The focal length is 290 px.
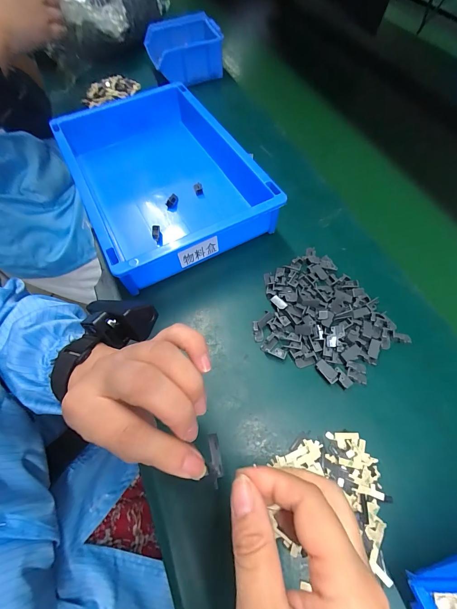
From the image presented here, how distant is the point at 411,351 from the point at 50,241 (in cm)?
71.8

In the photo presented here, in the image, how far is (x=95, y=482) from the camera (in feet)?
1.076

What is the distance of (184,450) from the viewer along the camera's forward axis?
146 millimetres

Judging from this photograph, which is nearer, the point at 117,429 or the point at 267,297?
the point at 117,429

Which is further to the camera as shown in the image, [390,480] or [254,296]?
[254,296]

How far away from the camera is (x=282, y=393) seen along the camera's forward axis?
0.297m

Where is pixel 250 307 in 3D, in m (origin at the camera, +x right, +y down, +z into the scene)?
(0.026, 0.004, 0.347)

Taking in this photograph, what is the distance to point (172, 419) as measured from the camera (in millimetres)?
138

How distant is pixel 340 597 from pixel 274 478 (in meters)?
0.049

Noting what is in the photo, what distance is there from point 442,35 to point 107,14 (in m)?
0.748

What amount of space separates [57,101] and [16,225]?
0.269m

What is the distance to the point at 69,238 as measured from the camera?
67.2cm

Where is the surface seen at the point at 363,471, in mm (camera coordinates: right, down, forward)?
(119, 148, 258)

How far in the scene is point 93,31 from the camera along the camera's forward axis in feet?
2.003

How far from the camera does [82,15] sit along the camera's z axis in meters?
0.592

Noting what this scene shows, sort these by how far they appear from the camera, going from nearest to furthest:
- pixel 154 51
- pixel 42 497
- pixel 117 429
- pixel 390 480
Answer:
pixel 117 429 < pixel 42 497 < pixel 390 480 < pixel 154 51

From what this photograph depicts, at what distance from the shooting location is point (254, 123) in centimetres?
62.3

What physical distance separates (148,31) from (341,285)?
27.18 inches

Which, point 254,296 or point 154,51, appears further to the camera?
point 154,51

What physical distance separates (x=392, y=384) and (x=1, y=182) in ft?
2.496

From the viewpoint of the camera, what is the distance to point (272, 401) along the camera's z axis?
0.965 ft

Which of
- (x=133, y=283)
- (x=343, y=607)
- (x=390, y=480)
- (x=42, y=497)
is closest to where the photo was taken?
(x=343, y=607)

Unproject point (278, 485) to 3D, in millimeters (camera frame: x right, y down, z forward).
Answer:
(25, 91, 146)
